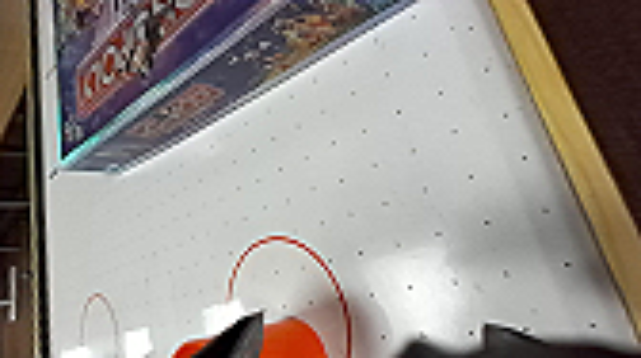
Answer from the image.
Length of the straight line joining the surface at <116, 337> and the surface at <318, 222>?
About 34.2 cm.

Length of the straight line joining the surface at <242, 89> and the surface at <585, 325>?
About 24.5 cm.

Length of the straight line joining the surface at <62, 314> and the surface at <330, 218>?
About 52.9 cm.

